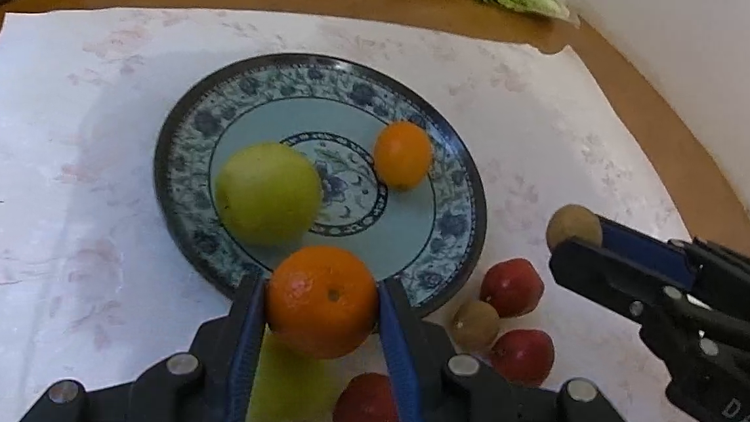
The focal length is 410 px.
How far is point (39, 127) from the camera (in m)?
0.193
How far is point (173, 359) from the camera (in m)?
0.077
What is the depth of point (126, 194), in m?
0.185
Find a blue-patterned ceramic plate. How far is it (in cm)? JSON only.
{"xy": [439, 249], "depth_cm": 19.8}
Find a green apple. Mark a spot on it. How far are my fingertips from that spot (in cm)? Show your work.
Where the fingertips would meet: pixel (320, 290), depth ~ 13.1 cm
Green apple: pixel (267, 191), depth ~ 15.8 cm
Ahead = object depth - fingertip depth = 15.8 - 13.1 = 2.7 cm
Right of the fingertips ~ -2.1 cm
Down from the fingertips ~ -3.2 cm
Total distance = sqrt(ahead**2 + right**2 + down**2) = sqrt(2.7**2 + (-2.1)**2 + (-3.2)**2) = 4.7 cm
